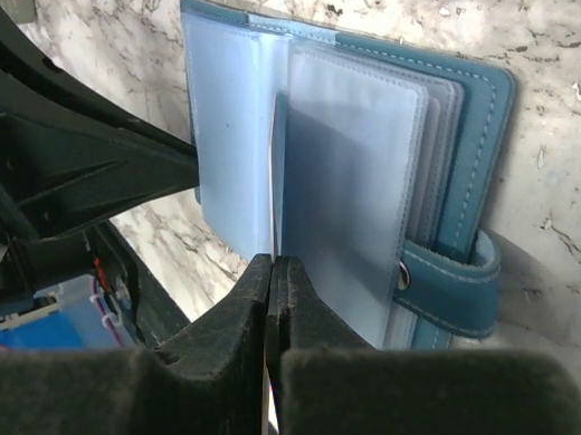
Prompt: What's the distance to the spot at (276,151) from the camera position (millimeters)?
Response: About 166 millimeters

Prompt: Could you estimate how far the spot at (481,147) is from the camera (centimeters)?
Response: About 11.6 centimeters

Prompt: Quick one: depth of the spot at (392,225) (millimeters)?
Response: About 135 millimeters

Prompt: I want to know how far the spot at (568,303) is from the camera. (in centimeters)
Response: About 11.6 centimeters

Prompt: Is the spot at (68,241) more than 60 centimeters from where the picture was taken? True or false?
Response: False

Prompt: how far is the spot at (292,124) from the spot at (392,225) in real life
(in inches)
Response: About 2.0 inches

